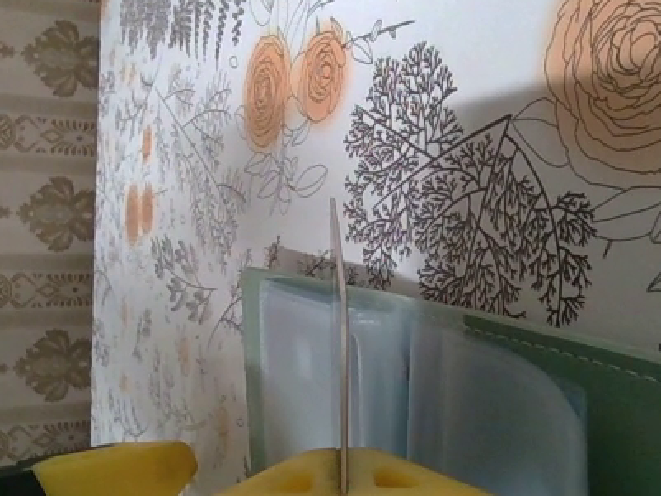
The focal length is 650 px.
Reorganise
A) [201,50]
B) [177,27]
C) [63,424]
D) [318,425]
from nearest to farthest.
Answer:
1. [318,425]
2. [201,50]
3. [177,27]
4. [63,424]

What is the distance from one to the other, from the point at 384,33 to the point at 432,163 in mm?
39

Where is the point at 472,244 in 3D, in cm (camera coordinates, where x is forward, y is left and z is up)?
(12.9, -2.8, 0.1)

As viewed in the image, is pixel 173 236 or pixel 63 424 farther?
pixel 63 424

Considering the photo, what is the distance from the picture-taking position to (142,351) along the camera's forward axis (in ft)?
1.245

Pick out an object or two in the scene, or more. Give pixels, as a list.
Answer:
- credit card [338,335]

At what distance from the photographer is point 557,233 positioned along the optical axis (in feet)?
0.362

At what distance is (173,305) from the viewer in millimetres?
322

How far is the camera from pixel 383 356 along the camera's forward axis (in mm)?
145

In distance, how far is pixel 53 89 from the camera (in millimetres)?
579

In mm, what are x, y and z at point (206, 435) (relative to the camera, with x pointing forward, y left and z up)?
(276, 53, -80)

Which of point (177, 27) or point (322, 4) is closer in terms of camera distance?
point (322, 4)

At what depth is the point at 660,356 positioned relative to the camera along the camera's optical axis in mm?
90

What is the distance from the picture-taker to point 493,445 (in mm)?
118

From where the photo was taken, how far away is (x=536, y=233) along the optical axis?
11.4 cm

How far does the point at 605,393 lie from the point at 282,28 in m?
0.156

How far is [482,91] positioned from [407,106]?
0.081ft

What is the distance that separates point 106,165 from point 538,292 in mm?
434
